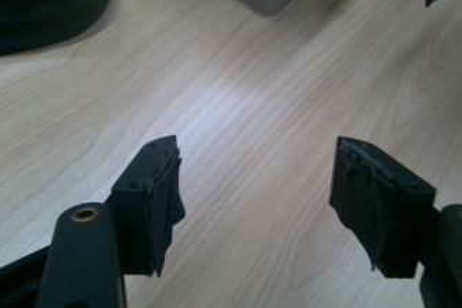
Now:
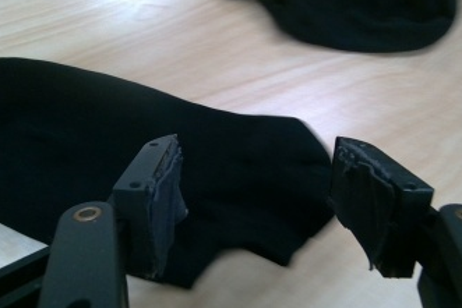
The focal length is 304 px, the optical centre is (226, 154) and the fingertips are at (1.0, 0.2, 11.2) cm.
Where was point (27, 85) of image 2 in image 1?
out of view
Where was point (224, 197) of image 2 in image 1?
out of view
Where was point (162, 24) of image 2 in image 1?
out of view
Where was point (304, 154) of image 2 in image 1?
out of view
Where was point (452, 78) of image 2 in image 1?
[121, 57]
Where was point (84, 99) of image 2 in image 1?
out of view
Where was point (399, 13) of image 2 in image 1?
out of view
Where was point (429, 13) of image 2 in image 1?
out of view
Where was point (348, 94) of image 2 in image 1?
out of view
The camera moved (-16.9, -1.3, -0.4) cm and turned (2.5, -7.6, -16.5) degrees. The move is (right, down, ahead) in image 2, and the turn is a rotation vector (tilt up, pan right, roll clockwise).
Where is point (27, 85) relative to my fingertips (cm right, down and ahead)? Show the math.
Same point in image 1: out of view, so can't triangulate
Depth by eye ≈ 13.5 cm
Right of the camera = (x - centre x) * depth / focal length = (27 - 226) * 13.5 / 304 = -8.8 cm
Down from the camera = (y - centre y) * depth / focal length = (85 - 154) * 13.5 / 304 = -3.1 cm
From the fingertips = (right, down, depth) - fingertips = (-8.8, -3.1, 13.5) - (1.0, 0.2, 11.2) = (-9.8, -3.3, 2.3) cm
Between the fingers? no
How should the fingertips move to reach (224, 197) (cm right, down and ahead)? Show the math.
Same point in image 1: out of view, so can't triangulate
Depth by eye ≈ 14.4 cm
Right of the camera = (x - centre x) * depth / focal length = (224 - 226) * 14.4 / 304 = -0.1 cm
Down from the camera = (y - centre y) * depth / focal length = (197 - 154) * 14.4 / 304 = 2.0 cm
From the fingertips = (right, down, depth) - fingertips = (-0.1, 2.0, 14.4) - (1.0, 0.2, 11.2) = (-1.1, 1.8, 3.2) cm
Between the fingers? no
